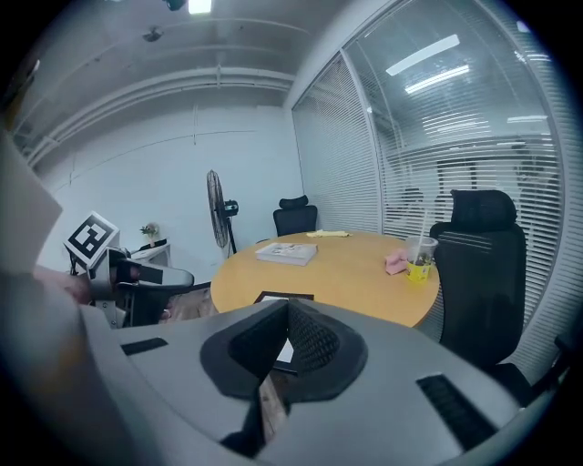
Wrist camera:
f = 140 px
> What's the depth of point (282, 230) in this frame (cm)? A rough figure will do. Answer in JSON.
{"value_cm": 156}
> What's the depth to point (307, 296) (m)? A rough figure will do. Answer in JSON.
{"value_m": 0.34}
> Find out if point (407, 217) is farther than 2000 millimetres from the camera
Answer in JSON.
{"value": false}
